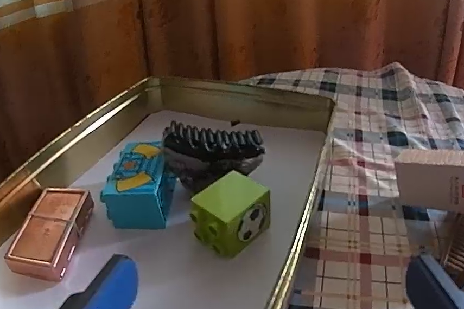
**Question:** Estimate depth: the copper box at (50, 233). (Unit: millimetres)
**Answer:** Depth: 177 millimetres.

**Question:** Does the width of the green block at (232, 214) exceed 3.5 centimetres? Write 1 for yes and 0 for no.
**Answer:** 1

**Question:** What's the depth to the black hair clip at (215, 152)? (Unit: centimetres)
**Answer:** Close to 21.8 centimetres.

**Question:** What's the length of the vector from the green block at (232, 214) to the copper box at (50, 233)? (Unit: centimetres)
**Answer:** Looks like 12.2 centimetres.

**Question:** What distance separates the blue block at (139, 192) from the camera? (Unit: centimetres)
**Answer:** Roughly 19.5 centimetres from the viewpoint.

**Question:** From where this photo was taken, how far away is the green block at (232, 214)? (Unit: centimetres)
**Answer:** Around 18.2 centimetres.

